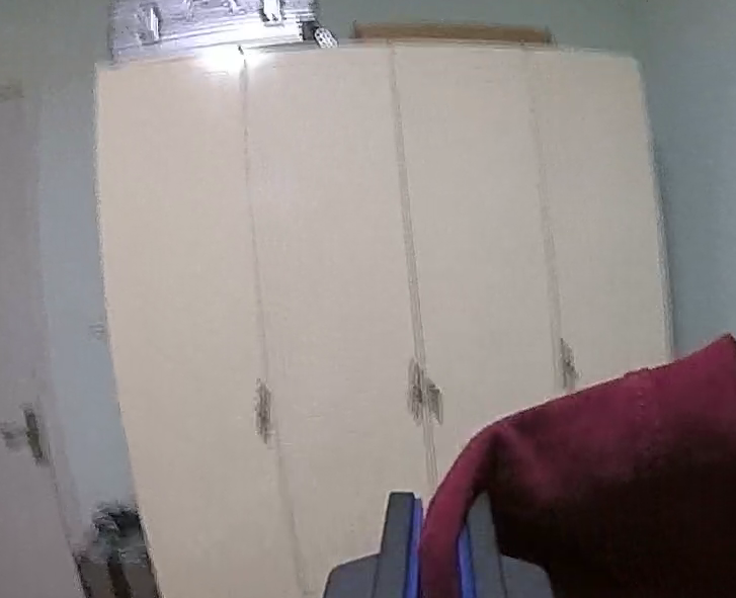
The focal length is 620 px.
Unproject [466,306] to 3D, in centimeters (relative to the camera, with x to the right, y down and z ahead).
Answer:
(25.9, 1.8, 164.6)

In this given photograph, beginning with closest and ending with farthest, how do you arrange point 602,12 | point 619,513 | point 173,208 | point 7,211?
point 619,513 → point 173,208 → point 7,211 → point 602,12

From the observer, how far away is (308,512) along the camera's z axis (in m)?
1.568

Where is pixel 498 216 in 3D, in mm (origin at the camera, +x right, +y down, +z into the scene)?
(350, -228, 1663)

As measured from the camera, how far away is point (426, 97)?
1.630 m

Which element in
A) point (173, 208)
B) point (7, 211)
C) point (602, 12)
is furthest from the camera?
point (602, 12)

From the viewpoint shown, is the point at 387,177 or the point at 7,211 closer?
the point at 387,177

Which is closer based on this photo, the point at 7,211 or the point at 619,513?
the point at 619,513

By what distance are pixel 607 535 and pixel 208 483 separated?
1529 mm

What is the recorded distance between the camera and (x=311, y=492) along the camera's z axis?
1.569 metres

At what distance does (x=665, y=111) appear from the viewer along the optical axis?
2167mm

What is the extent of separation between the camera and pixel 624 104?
174.3 centimetres

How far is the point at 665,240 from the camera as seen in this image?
89.56 inches

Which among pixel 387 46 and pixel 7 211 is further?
pixel 7 211

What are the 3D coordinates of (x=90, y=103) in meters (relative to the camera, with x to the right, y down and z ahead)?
(-0.984, -0.692, 1.974)

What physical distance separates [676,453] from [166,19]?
177.1 cm

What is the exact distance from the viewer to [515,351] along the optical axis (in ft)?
5.480

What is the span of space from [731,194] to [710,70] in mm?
460

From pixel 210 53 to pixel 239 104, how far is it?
0.172m

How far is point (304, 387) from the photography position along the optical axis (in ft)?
5.146

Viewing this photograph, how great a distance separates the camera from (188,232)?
151.9cm

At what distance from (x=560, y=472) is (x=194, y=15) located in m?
1.744

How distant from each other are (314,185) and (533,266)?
631 mm
